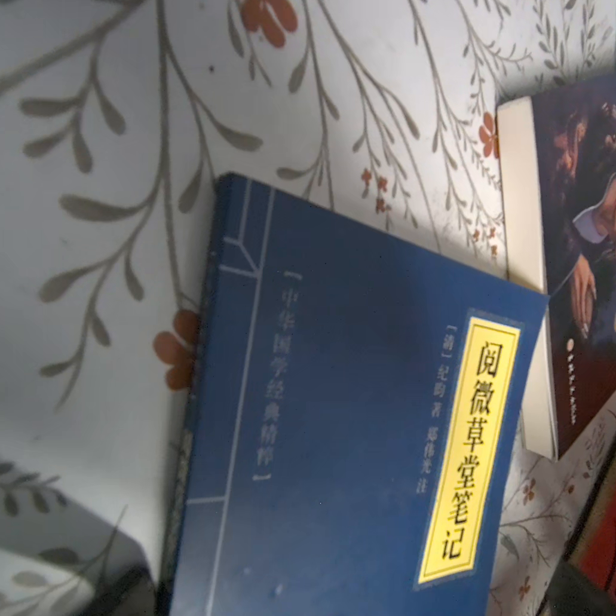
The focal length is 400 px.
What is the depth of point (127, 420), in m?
0.086
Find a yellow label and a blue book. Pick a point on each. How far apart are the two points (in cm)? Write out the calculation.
Yellow label: at (490, 342), depth: about 13.6 cm
Blue book: at (367, 345), depth: about 10.7 cm
Difference in the image plane: about 4.3 cm
Depth difference = 13.6 - 10.7 = 2.9 cm
Total distance = sqrt(difference in the image plane^2 + depth difference^2) = sqrt(4.3^2 + 2.9^2) = 5.2 cm
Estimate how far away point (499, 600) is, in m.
0.215
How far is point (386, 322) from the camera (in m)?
0.110
